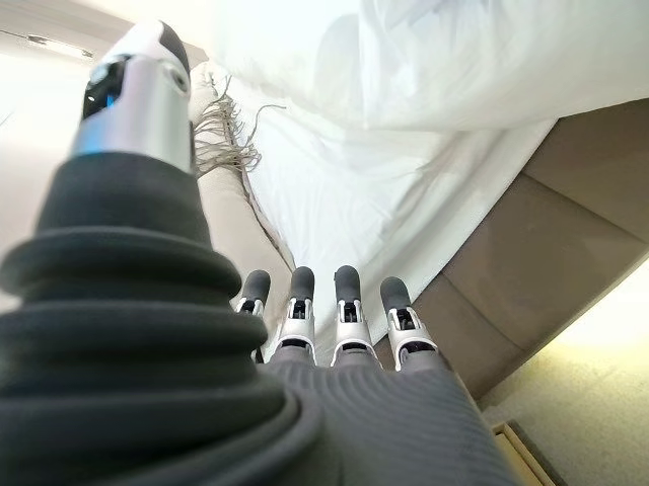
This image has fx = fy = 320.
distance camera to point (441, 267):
19.7 in
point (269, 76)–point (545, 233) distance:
22.3 in
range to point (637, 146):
13.9 in
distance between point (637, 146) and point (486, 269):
8.4 in
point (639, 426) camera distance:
18.0 in
